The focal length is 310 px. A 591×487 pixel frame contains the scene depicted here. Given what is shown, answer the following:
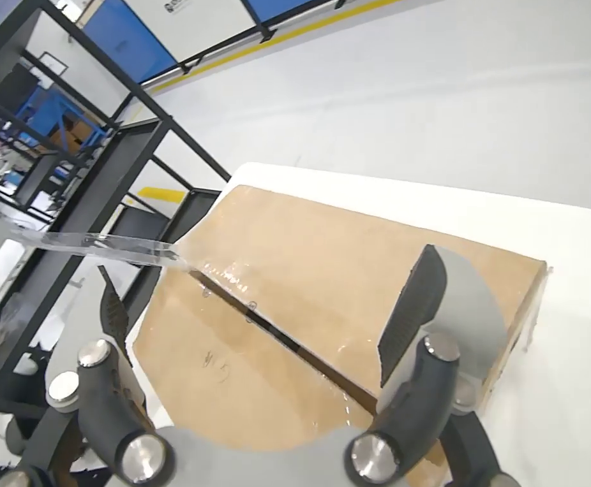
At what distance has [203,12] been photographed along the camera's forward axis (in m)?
2.669

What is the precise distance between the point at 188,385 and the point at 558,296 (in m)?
0.354

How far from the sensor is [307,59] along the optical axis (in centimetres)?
210.7

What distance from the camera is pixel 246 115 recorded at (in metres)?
2.180

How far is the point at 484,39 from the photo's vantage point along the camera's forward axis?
133.7 cm

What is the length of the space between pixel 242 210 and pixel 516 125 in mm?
1147

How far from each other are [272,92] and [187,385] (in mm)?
2219

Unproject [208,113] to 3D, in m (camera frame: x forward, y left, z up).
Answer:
(2.591, 0.775, 1.097)

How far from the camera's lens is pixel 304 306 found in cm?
22.9

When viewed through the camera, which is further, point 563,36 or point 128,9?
point 128,9

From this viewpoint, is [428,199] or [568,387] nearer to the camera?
[568,387]

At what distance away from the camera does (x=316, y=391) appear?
0.200 meters

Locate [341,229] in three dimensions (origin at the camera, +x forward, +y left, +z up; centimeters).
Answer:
(26.1, -3.5, 0.7)

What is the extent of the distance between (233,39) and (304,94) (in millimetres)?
1544

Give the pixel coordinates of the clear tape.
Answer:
[85, 247]

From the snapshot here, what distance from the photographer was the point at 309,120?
1.728 meters

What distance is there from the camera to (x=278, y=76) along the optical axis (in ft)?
7.246
